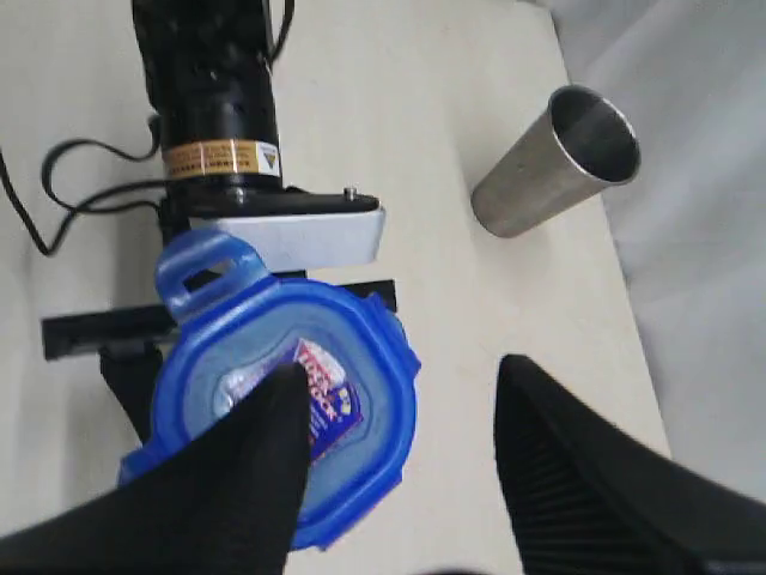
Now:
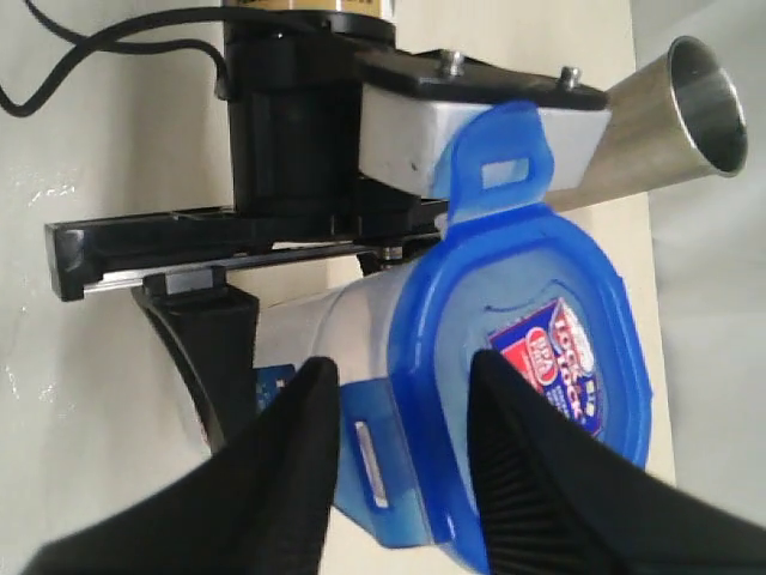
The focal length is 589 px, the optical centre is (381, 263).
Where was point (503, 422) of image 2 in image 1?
on the gripper
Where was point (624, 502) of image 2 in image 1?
on the gripper
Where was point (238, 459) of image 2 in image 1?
on the gripper
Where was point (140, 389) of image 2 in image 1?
hidden
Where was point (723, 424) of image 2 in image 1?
[658, 415]
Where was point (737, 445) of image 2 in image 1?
[672, 429]
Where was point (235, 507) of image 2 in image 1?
on the gripper
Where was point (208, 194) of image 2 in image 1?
hidden
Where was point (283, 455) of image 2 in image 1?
on the gripper
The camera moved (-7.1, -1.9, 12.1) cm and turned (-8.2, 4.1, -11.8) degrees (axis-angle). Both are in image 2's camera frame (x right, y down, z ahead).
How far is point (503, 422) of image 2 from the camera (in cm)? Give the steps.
Same point in image 1: it moves with the camera, so can't triangulate
Depth ≈ 9.0 cm
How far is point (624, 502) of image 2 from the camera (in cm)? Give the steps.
Same point in image 1: it moves with the camera, so can't triangulate
Depth ≈ 6.5 cm
